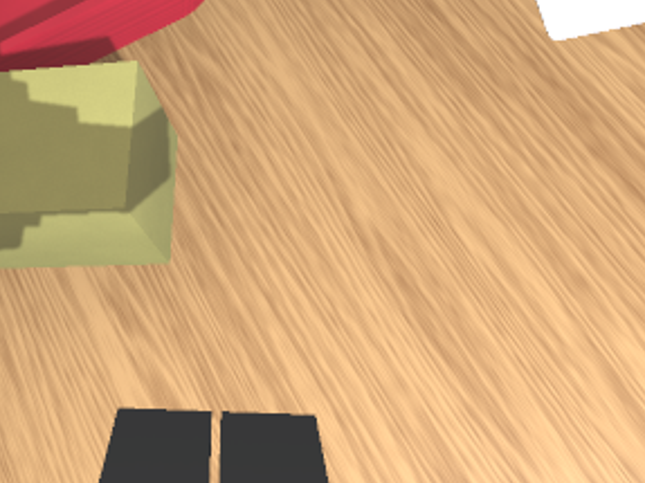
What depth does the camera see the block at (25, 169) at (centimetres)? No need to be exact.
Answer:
Approx. 23 cm.
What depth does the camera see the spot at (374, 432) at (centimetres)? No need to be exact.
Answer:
Approx. 25 cm.
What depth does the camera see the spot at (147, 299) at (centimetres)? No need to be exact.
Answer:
Approx. 27 cm.
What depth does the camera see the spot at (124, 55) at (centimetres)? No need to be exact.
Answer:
Approx. 31 cm.
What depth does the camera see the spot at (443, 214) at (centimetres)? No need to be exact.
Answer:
Approx. 27 cm.
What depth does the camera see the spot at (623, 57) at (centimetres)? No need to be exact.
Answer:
Approx. 29 cm.
